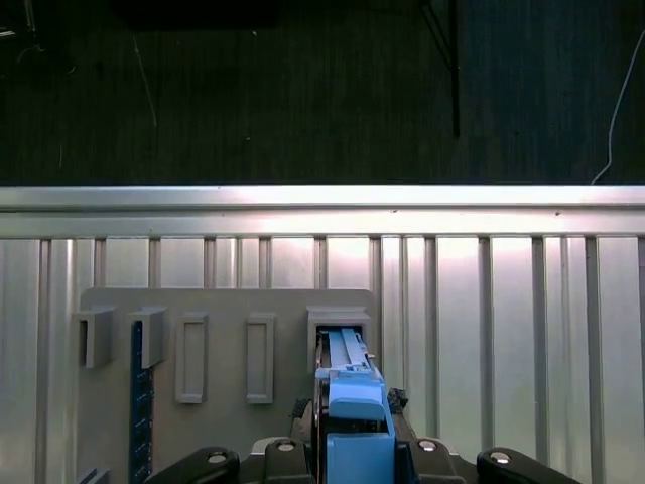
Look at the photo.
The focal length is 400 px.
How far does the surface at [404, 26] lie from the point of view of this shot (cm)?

113.1 centimetres

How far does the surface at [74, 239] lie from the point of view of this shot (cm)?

28.5 centimetres

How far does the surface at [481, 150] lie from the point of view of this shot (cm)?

112.4 centimetres

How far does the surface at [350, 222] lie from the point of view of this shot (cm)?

28.9 centimetres

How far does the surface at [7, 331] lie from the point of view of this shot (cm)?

28.1 centimetres

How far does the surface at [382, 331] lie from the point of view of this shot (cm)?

28.5 centimetres

